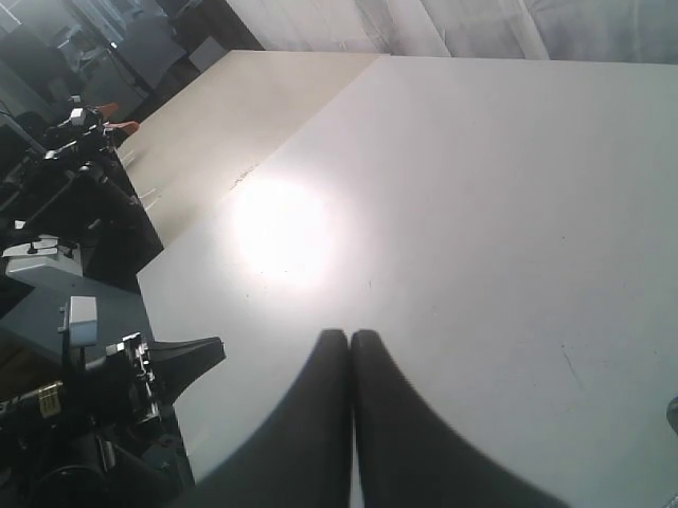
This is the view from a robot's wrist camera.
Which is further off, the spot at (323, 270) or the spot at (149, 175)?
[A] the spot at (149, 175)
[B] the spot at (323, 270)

[A]

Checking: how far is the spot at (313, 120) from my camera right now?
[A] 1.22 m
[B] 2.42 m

[A]

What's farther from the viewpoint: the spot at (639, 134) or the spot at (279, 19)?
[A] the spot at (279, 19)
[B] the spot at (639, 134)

[A]

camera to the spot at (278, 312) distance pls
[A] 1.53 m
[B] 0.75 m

[B]

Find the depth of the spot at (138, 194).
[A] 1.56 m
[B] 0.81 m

[A]

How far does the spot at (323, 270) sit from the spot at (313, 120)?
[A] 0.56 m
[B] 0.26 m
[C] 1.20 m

[A]

